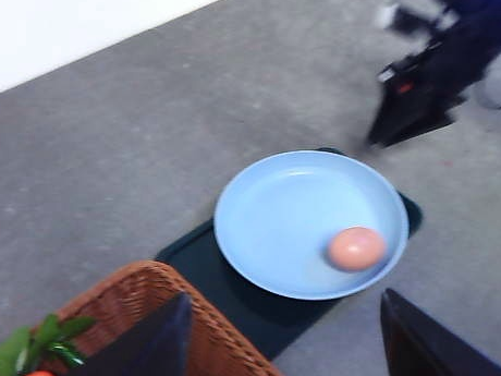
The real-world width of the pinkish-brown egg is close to 6 cm.
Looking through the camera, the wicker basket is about 39 cm away.
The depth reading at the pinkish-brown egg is 50 cm.
